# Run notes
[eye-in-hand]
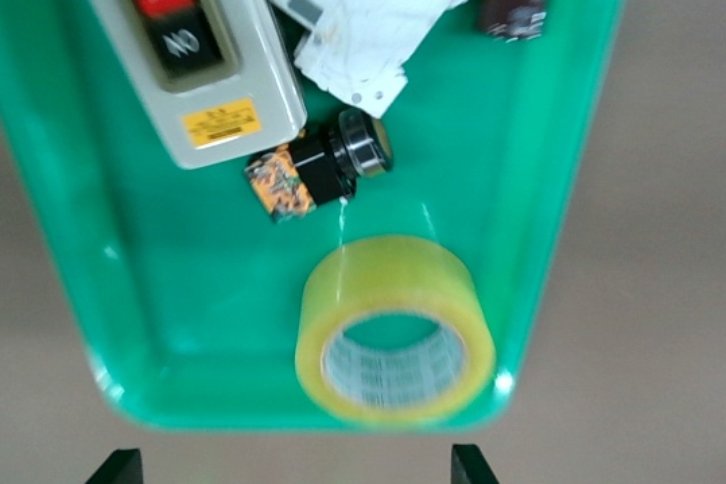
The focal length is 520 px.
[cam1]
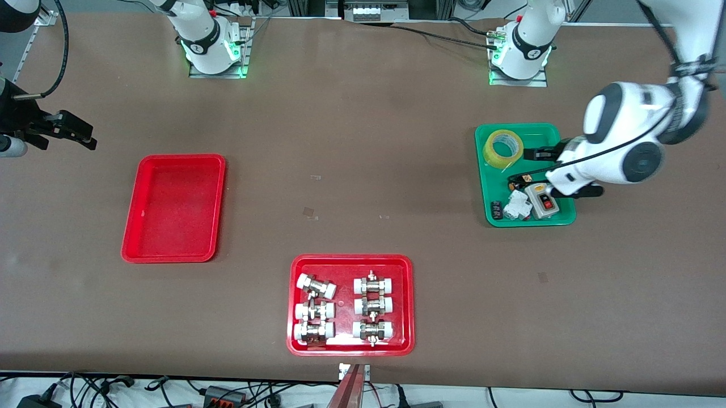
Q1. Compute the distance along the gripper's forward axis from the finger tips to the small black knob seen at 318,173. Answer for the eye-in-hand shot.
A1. Approximately 9.3cm.

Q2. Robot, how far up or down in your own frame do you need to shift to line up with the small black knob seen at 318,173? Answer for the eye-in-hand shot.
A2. 9.5cm up.

